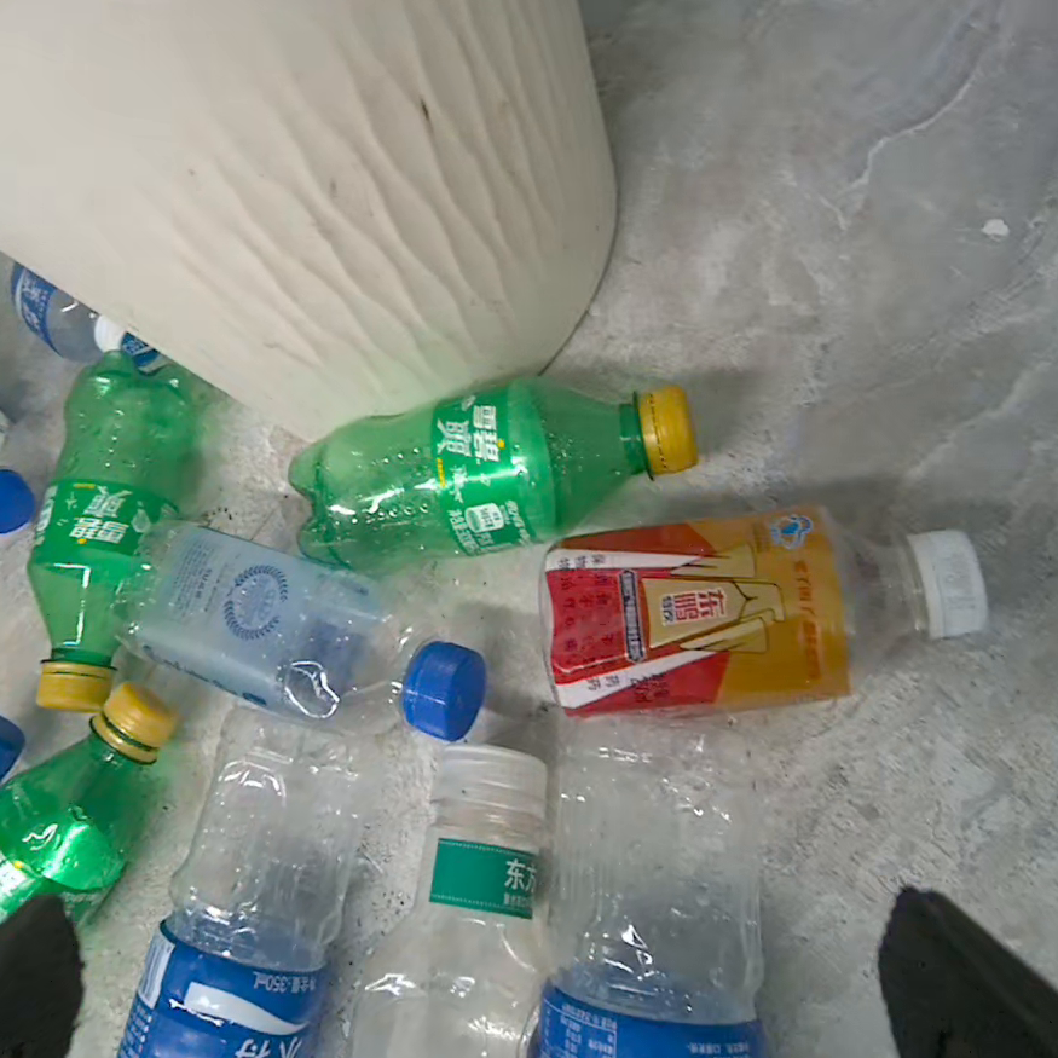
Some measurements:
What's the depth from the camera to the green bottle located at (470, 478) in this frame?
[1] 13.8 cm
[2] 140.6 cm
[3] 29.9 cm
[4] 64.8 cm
3

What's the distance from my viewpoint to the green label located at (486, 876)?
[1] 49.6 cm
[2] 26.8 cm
2

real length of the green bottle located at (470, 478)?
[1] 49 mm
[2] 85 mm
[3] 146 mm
3

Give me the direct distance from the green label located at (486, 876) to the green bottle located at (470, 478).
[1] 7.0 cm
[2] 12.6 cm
2

